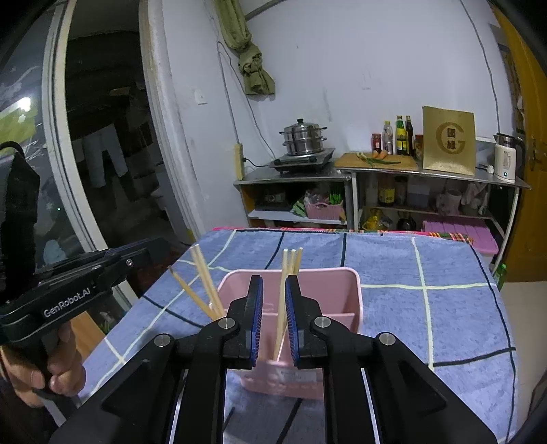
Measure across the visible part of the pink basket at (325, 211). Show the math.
Physical size ~ 21.7 cm
Opposite edges: (306, 212), (343, 210)
Apparent size = sqrt((343 - 306)**2 + (212 - 210)**2) = 37 px
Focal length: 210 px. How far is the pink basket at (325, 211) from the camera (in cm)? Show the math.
Distance from the camera = focal length * physical size / apparent size = 210 * 21.7 / 37 = 123.2 cm
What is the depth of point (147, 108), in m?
2.017
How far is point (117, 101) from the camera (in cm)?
185.2
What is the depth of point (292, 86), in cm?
127.9
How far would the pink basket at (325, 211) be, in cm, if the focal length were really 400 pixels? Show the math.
Distance from the camera = focal length * physical size / apparent size = 400 * 21.7 / 37 = 234.6 cm
